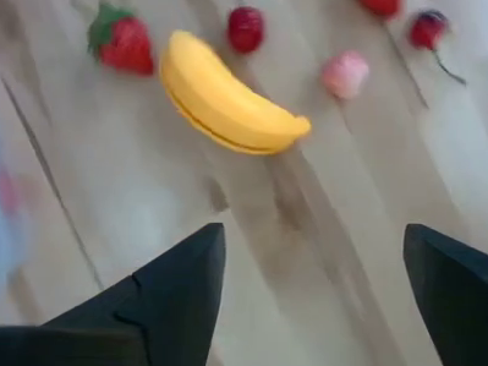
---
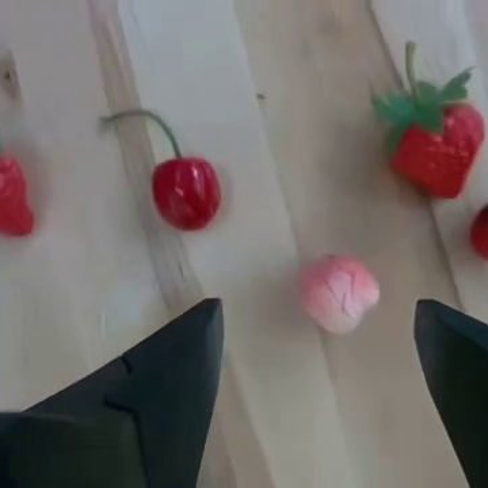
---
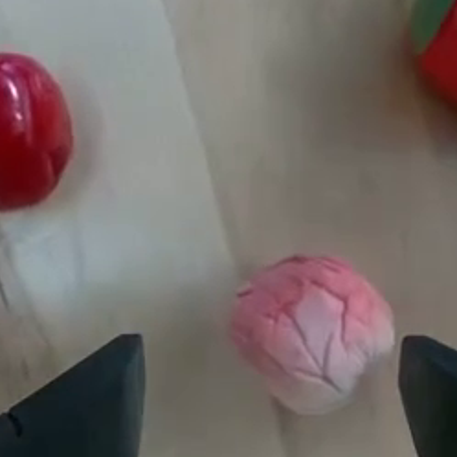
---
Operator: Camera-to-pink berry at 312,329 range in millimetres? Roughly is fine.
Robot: 94
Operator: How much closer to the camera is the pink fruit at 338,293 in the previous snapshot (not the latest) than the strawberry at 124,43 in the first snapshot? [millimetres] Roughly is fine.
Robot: 67
